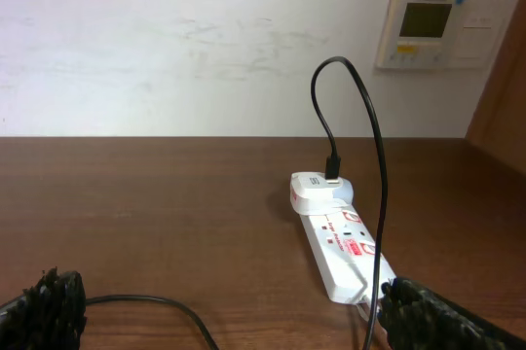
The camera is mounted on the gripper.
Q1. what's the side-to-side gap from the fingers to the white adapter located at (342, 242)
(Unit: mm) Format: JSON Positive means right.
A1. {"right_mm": 108}

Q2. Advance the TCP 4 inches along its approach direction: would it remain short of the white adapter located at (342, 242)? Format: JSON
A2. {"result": true}

